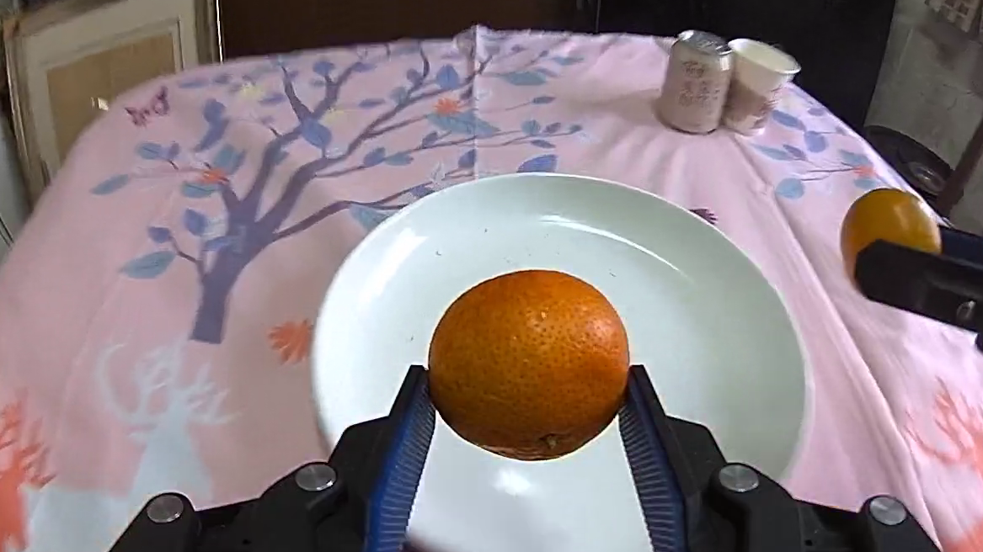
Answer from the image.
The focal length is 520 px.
Between the white oval plate at (707, 326) and the image centre, which has the larger pixel x-coordinate, the object or the centre?
Options: the centre | the object
the object
Would the part of the white oval plate at (707, 326) be in the half of this photo touching the neighbouring image if the neighbour went on the right?
Options: yes | no
yes
